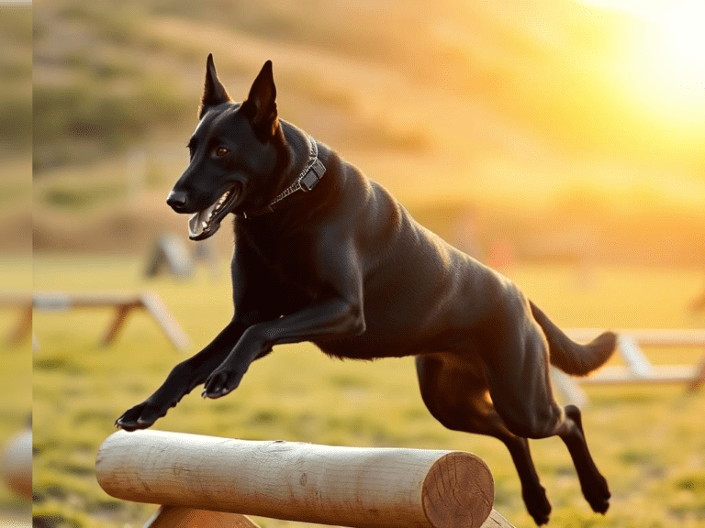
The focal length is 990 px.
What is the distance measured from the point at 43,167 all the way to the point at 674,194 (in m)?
12.4

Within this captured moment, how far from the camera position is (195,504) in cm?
288

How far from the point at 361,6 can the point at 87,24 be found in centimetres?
614

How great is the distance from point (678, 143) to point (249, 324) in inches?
692

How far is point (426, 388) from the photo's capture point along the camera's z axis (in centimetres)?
290

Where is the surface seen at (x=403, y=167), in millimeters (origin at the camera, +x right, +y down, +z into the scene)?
(1046, -1987, 20383)

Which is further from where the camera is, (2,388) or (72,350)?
(72,350)

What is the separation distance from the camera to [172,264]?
14.3 m

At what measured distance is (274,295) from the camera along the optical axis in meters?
2.41

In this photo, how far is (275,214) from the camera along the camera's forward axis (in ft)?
7.58

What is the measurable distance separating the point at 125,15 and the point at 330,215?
21.3 meters

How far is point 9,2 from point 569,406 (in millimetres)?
1898

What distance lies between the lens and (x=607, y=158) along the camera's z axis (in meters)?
19.9

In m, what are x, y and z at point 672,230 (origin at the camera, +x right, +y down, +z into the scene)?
(6.15, -0.64, 18.92)

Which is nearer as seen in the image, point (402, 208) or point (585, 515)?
point (402, 208)

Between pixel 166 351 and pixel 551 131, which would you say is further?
pixel 551 131

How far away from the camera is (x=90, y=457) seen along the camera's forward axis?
5.63 m

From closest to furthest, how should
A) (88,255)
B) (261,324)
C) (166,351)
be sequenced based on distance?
(261,324) → (166,351) → (88,255)

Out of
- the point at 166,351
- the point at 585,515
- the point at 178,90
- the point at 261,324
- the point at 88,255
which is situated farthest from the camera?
the point at 178,90

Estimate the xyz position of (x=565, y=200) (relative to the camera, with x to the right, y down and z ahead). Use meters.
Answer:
(4.28, -1.28, 19.89)

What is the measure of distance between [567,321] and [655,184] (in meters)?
9.53

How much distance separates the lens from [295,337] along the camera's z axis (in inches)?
85.9

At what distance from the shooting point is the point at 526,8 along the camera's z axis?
22882 millimetres
